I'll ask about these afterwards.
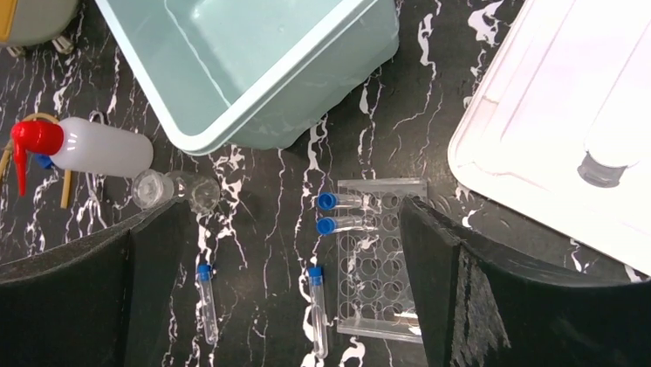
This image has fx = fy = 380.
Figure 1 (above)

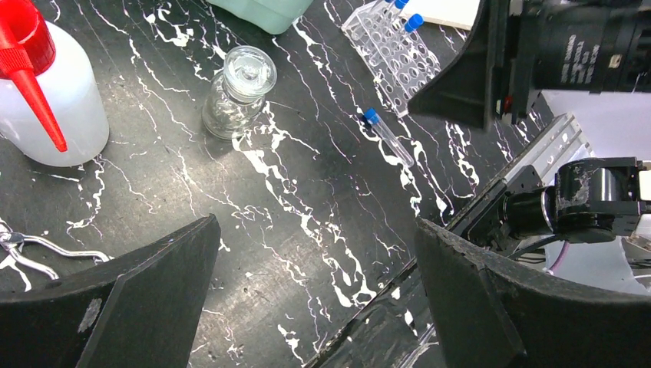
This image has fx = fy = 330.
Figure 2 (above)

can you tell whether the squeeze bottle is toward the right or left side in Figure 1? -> left
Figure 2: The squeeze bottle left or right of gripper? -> left
